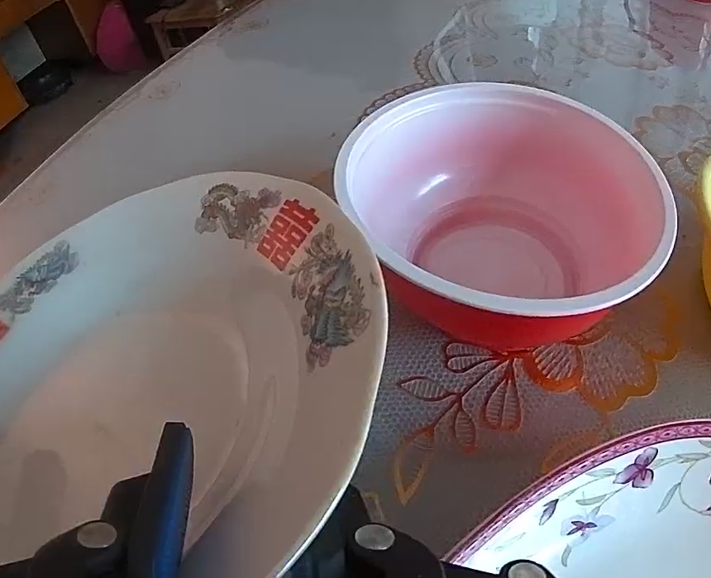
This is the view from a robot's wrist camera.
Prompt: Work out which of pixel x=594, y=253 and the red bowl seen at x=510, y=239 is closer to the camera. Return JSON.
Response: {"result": "pixel x=594, y=253"}

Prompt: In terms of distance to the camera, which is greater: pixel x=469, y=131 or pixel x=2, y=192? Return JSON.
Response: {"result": "pixel x=2, y=192"}

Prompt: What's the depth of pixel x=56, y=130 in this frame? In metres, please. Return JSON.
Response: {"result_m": 2.067}

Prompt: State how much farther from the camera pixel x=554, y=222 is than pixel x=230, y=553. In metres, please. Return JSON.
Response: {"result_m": 0.116}

